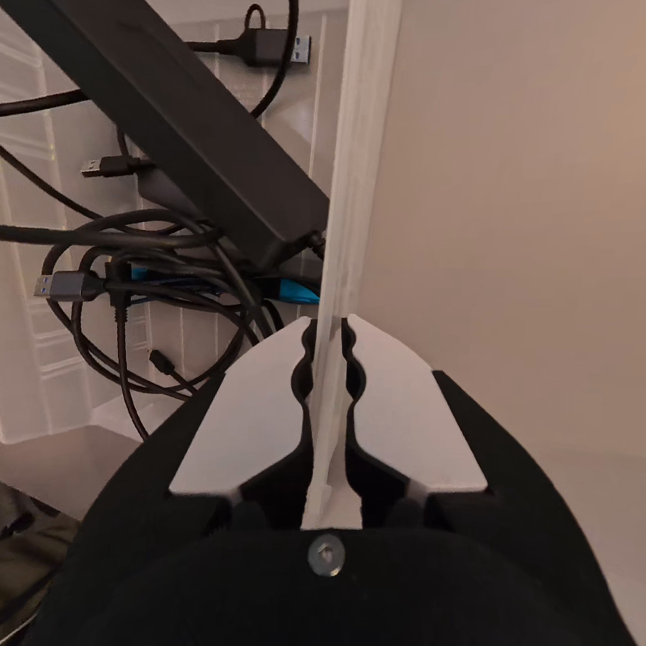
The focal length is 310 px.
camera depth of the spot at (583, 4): 14.1 cm
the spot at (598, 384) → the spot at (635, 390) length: 1.7 cm
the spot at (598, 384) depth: 16.8 cm
